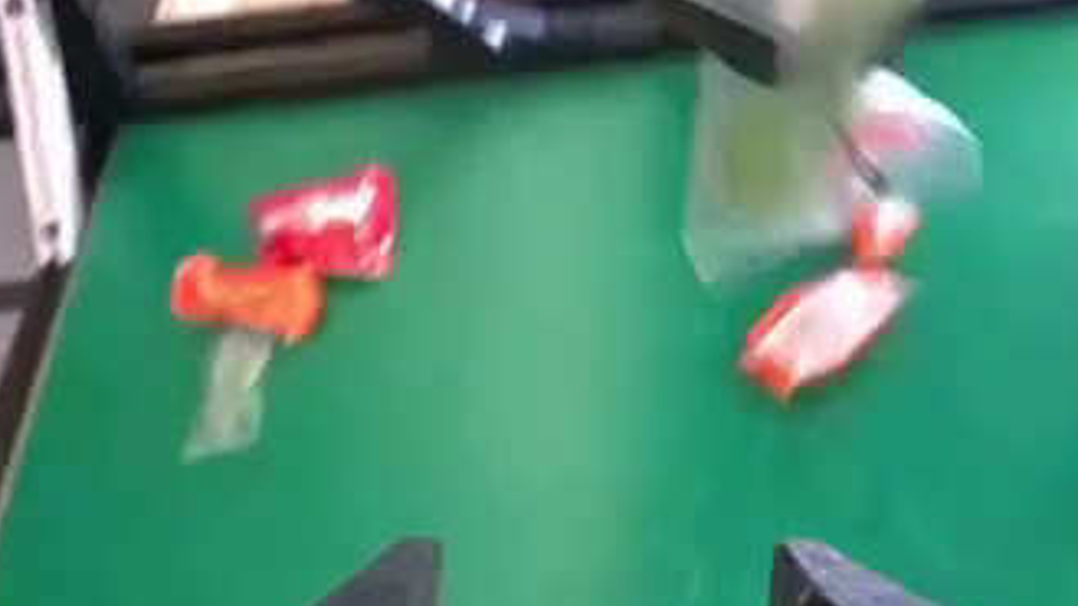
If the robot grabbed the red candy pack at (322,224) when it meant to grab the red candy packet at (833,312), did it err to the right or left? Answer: left
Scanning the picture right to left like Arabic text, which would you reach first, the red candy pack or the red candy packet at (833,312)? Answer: the red candy packet
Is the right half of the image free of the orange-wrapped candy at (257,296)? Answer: yes
